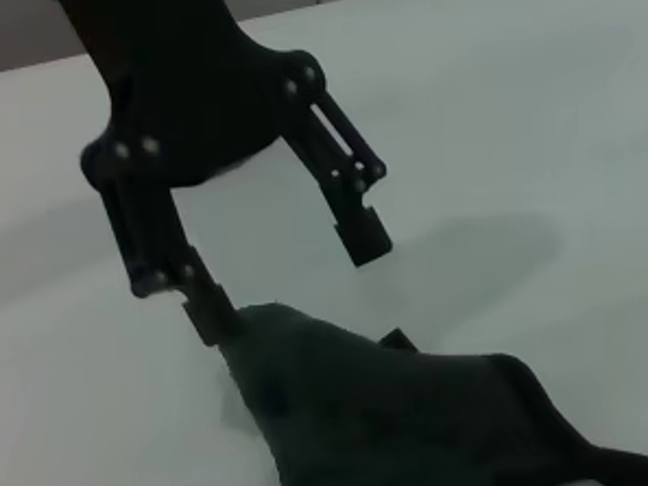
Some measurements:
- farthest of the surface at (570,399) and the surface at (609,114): the surface at (609,114)
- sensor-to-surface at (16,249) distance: 60.0 cm
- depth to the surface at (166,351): 52.0 cm
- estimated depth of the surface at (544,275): 53.2 cm
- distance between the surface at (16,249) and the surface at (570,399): 26.5 cm
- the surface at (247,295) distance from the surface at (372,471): 14.8 cm
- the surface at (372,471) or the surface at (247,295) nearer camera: the surface at (372,471)
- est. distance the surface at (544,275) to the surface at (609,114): 14.7 cm
